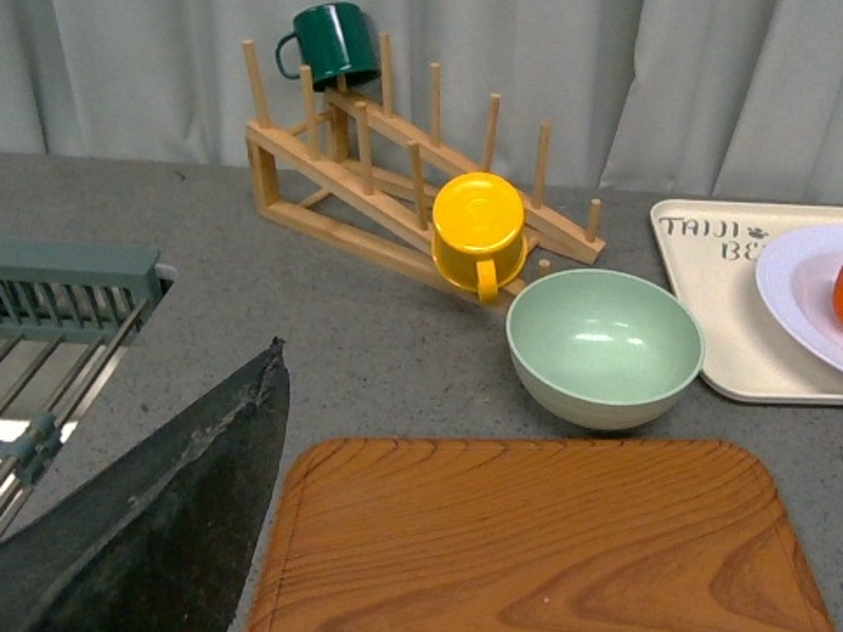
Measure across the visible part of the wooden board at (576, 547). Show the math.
Actual size ≈ 30.4 cm
Opposite edges: (267, 547), (800, 547)
Size in pixels = 800 - 267 = 533 px
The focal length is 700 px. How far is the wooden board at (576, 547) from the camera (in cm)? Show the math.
Depth = focal length · actual size / size in pixels = 700 · 30.4 / 533 = 39.9 cm
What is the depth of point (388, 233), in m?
0.657
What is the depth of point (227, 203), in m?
0.708
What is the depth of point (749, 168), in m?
0.743
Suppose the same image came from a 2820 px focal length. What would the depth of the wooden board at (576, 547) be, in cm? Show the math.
Depth = focal length · actual size / size in pixels = 2820 · 30.4 / 533 = 160.8 cm
